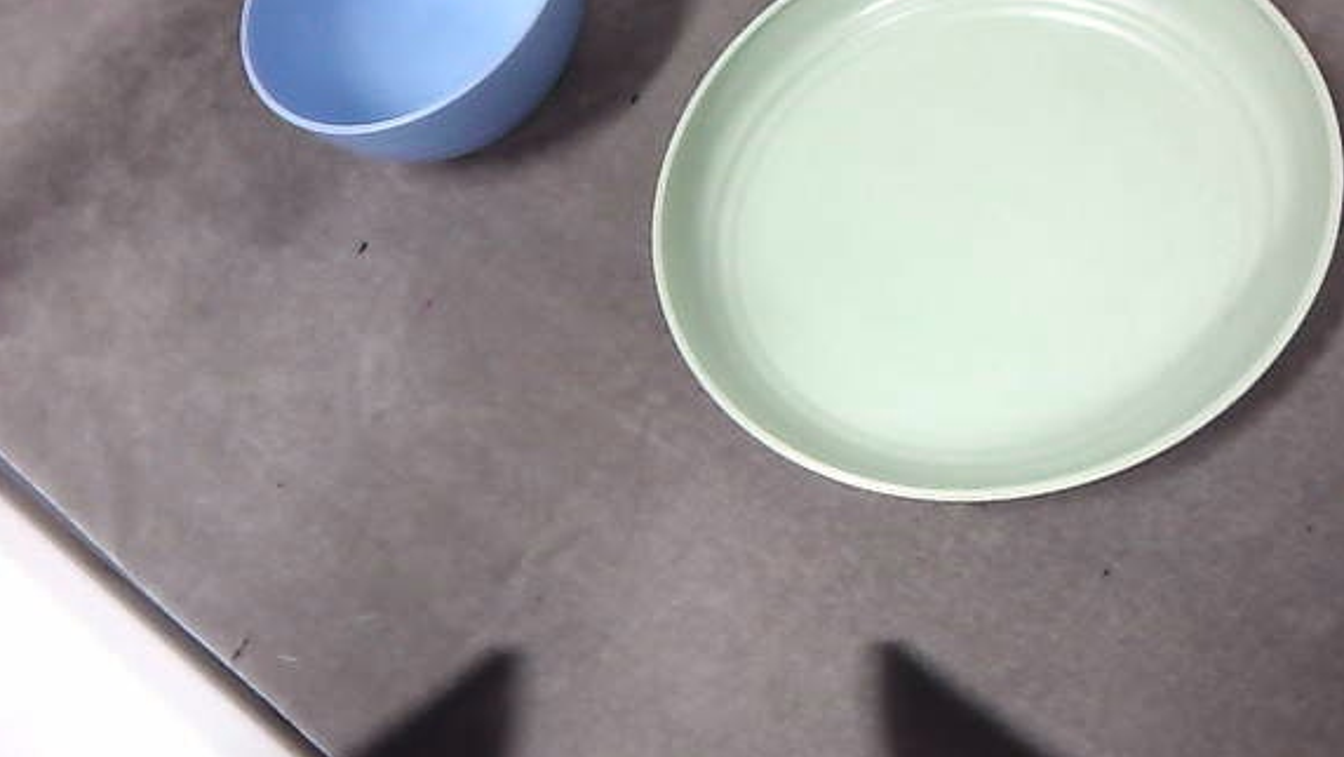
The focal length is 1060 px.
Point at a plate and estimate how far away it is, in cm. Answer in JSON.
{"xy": [999, 201], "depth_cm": 34.2}
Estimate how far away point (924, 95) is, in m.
0.360
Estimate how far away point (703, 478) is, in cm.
34.4
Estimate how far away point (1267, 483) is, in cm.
29.1
